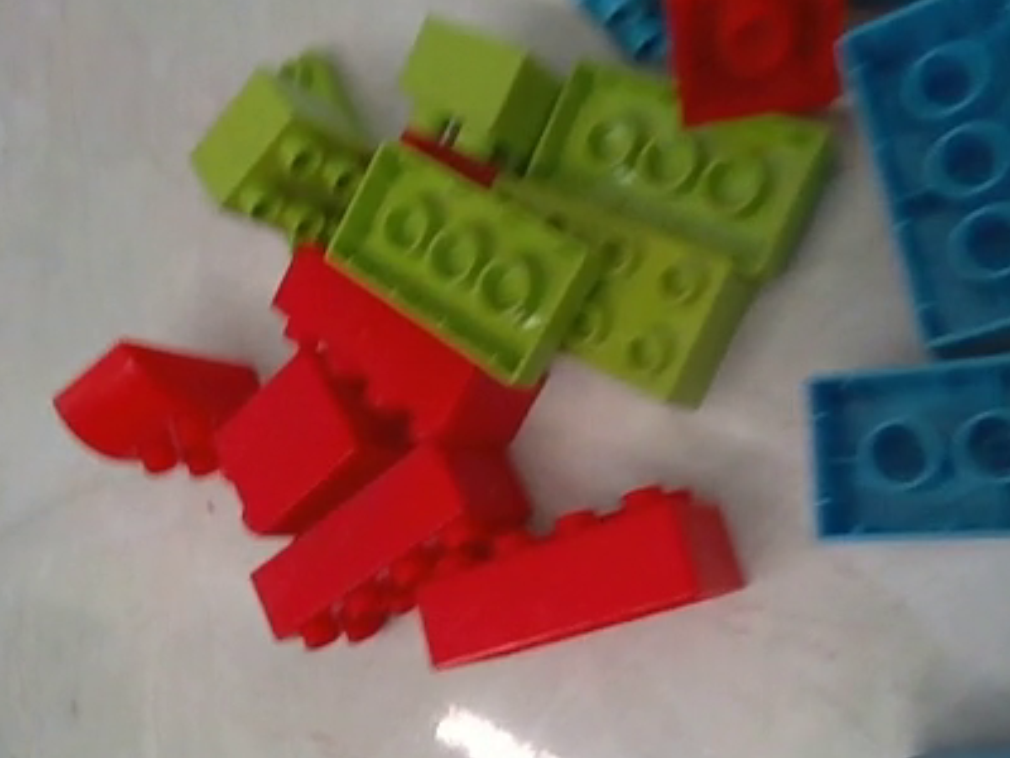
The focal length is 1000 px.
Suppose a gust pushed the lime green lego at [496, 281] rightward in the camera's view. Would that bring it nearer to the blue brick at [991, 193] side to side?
yes
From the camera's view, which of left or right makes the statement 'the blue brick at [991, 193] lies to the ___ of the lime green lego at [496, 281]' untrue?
left
